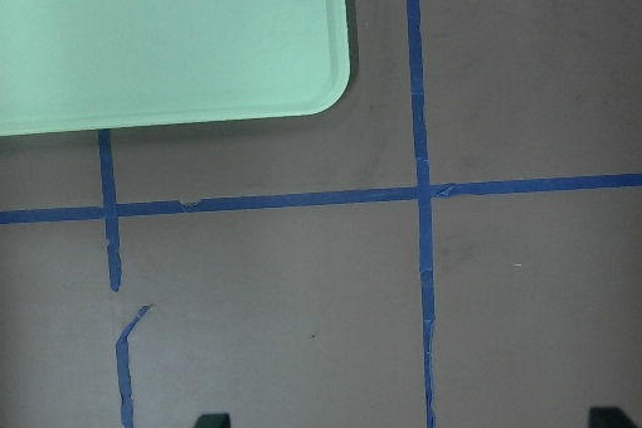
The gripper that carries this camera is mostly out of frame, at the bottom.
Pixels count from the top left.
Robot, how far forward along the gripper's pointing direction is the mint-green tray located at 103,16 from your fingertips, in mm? Close to 296 millimeters.
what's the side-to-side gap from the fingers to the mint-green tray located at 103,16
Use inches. For the mint-green tray located at 103,16: 8.2 inches left.
